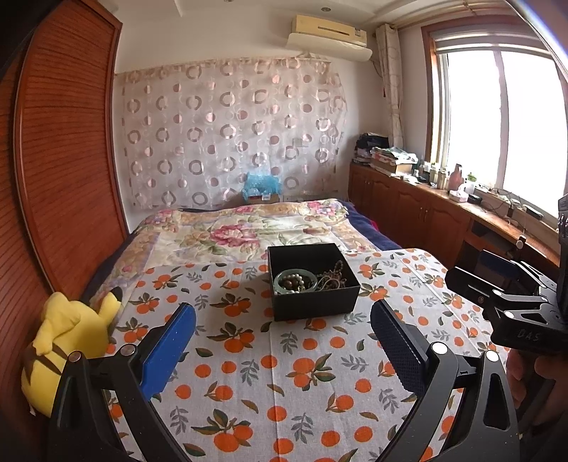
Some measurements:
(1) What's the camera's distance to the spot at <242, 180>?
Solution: Roughly 209.0 centimetres from the viewpoint.
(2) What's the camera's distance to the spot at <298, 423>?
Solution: Roughly 17.7 centimetres from the viewpoint.
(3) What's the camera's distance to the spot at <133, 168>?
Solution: Roughly 169.8 centimetres from the viewpoint.
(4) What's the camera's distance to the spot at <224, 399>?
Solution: Roughly 20.0 centimetres from the viewpoint.
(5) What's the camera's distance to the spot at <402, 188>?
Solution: Roughly 153.3 centimetres from the viewpoint.
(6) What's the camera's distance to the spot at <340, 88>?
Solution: Roughly 180.3 centimetres from the viewpoint.
